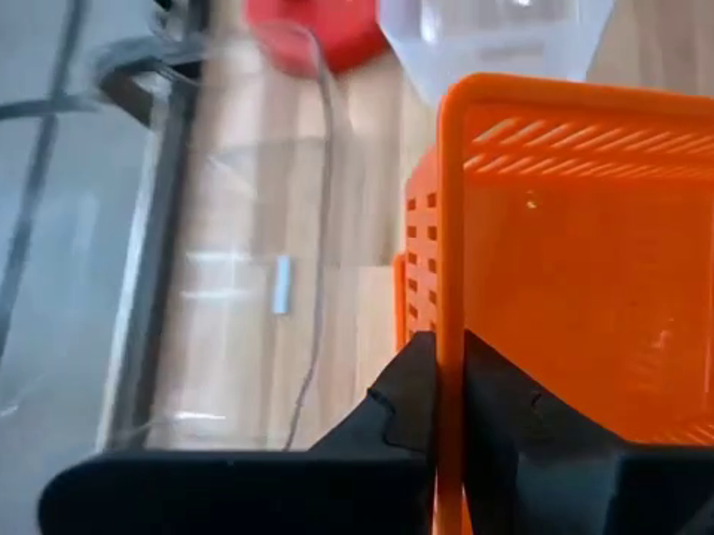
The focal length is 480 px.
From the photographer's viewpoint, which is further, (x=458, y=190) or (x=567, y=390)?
(x=567, y=390)

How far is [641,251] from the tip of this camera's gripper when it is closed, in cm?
11.2

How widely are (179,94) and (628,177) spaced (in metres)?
0.377

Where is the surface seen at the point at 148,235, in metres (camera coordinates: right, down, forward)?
(-0.164, -0.025, 0.399)

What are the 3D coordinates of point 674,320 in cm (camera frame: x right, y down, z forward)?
(12.4, 2.1, 17.5)

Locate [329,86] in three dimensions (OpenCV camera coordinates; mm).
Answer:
(-21, -144, 389)

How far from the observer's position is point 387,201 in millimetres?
349

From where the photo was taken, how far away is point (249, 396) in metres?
0.349

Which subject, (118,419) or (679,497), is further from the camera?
(118,419)

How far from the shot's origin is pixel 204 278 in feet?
1.256

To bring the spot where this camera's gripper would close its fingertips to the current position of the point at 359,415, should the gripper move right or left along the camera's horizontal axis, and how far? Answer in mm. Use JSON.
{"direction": "left", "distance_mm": 20}

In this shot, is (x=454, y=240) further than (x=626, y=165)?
No

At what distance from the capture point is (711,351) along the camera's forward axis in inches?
6.93

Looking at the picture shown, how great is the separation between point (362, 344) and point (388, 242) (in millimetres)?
73

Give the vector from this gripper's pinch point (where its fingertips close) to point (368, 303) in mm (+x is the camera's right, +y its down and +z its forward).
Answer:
(-12, 5, 229)

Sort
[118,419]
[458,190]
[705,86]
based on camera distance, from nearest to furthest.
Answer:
1. [458,190]
2. [705,86]
3. [118,419]

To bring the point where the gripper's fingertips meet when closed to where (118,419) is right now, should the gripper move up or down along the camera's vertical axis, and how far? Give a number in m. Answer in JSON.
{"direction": "down", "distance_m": 0.090}

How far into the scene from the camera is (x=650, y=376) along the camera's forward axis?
17.6 cm

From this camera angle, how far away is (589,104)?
0.300 ft

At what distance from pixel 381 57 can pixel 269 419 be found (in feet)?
0.941

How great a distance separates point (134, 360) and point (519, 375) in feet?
1.162

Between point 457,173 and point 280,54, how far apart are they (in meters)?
0.369

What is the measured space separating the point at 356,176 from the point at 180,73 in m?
0.193

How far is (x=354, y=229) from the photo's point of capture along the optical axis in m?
0.352

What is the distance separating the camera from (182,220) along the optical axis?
0.403 meters

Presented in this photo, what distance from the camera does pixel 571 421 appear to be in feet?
0.206

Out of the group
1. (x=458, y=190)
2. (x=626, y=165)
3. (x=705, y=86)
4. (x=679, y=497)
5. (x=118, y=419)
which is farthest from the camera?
(x=118, y=419)
